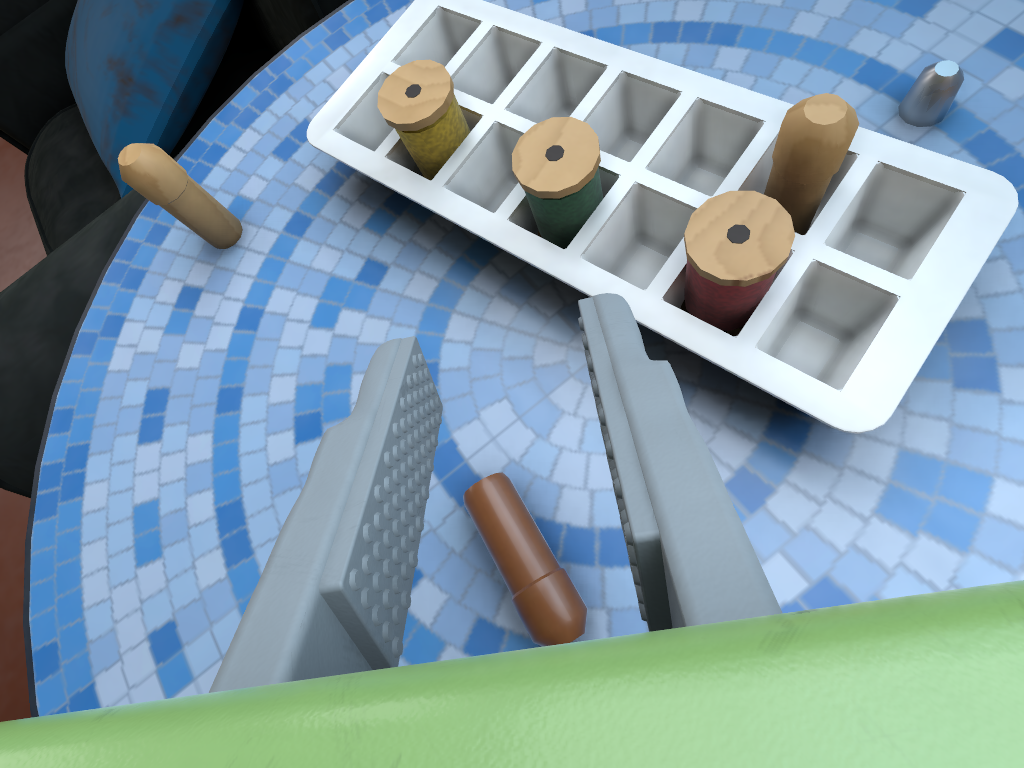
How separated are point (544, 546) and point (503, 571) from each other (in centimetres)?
1.7

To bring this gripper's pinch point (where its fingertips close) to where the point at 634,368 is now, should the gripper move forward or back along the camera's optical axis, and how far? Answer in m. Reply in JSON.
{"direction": "back", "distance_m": 0.048}

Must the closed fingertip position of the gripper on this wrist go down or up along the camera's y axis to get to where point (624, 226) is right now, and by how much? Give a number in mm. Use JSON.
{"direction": "up", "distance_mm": 51}

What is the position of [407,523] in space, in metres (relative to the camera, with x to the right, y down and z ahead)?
(-0.019, 0.025, 0.101)

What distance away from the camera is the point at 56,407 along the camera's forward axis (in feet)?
0.94

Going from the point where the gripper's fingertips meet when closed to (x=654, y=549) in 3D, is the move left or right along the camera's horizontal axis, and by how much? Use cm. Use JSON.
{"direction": "right", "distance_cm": 1.9}

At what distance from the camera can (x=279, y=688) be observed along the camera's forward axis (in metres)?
0.05

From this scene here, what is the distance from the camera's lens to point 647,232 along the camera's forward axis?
237 mm

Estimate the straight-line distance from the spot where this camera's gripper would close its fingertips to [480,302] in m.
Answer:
0.11

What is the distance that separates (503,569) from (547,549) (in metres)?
0.02

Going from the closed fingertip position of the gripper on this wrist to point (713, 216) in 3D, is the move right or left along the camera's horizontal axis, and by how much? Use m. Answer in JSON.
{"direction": "right", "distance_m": 0.065}

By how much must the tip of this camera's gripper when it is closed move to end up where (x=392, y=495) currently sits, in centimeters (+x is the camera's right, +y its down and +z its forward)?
(-2.0, 3.3, -4.8)

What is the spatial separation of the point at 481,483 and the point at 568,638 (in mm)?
59

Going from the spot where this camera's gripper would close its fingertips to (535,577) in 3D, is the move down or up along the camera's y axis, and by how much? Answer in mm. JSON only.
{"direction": "down", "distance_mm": 78}

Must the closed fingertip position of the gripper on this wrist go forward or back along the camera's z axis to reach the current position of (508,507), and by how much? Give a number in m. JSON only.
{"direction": "forward", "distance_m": 0.054}

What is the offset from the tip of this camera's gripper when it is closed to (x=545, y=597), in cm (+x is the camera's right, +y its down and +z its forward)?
(1.2, 8.4, 3.9)

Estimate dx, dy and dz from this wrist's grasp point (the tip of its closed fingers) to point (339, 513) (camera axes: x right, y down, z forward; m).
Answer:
(-0.025, 0.033, -0.061)

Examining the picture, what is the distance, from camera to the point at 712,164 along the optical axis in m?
0.24

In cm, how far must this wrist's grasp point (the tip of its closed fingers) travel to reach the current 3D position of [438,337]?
10.9

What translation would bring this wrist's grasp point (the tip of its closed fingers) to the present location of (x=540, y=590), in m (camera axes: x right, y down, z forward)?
(0.011, 0.082, 0.040)
